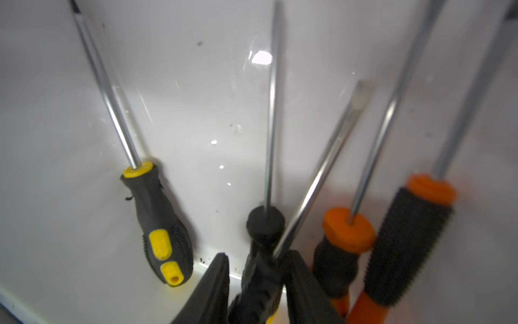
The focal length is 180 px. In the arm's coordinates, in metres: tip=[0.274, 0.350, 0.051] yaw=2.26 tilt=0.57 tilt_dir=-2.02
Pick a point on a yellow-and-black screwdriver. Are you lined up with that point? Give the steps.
Yellow-and-black screwdriver: pixel (156, 224)
Spot straight below the gripper: (257, 262)
Error right in the picture ≈ -0.057 m
Error up in the picture ≈ 0.016 m
Picture right, in the arm's axes = (cos(yaw), sin(yaw)) = (cos(2.26), sin(2.26)) = (-0.636, 0.772)
Picture up, in the arm's axes = (-sin(yaw), cos(yaw)) = (-0.772, -0.636)
Move = error right · picture right + error up · picture up = -0.057 · (-0.636, 0.772) + 0.016 · (-0.772, -0.636) = (0.024, -0.054) m
Target = tip + move = (0.274, 0.350) + (0.024, -0.054) = (0.298, 0.296) m
Length of the move = √(0.024² + (-0.054)²) = 0.059 m
Lined up (within 0.02 m)? 0.059 ≥ 0.02, so no
